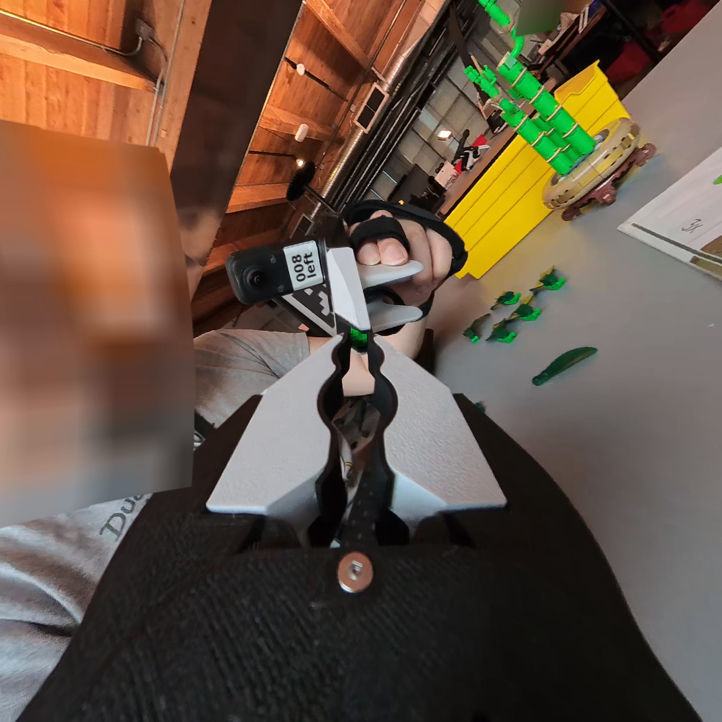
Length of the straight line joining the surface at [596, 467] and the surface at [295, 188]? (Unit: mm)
Around 3212 mm, point to point.

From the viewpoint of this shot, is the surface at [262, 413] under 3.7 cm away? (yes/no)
no

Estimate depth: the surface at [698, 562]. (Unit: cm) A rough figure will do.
About 11 cm from the camera.

